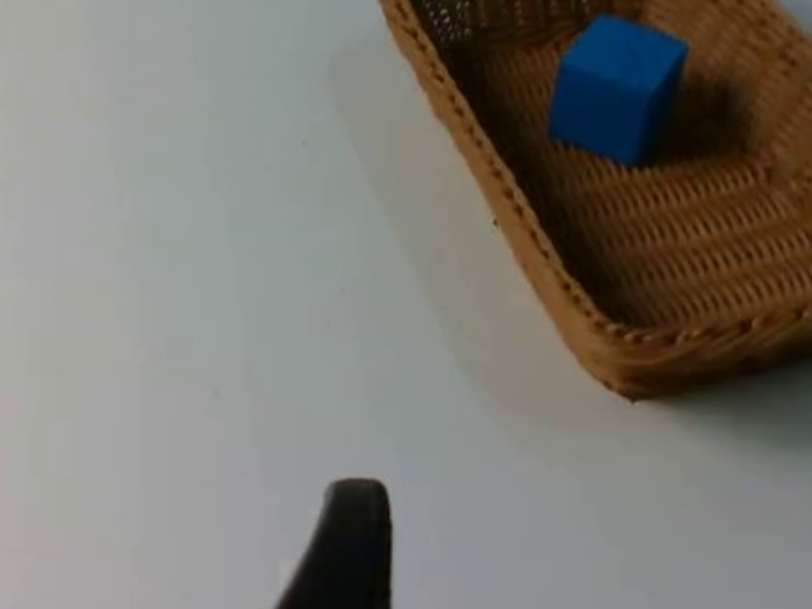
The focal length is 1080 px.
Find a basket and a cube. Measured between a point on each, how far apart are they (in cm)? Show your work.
Basket: pixel (464, 135), depth ≈ 51.8 cm
Cube: pixel (618, 89), depth ≈ 54.8 cm
Gap across the image ≈ 8.5 cm
Depth gap = 54.8 - 51.8 = 3.0 cm
Distance = √(gap across the image² + depth gap²) = √(8.5² + 3.0²) = 9.0 cm
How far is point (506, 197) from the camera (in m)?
0.482
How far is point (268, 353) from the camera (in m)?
0.502
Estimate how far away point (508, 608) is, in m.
0.417
